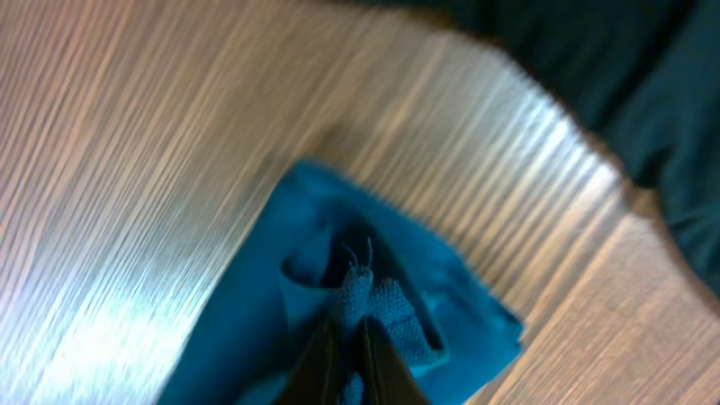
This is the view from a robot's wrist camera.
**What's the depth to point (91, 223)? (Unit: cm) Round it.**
18

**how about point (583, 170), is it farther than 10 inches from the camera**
no

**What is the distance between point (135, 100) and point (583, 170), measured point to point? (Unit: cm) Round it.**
22

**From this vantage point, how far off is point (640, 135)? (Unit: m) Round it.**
0.18

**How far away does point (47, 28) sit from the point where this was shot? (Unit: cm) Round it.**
15

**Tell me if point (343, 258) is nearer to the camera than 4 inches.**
no

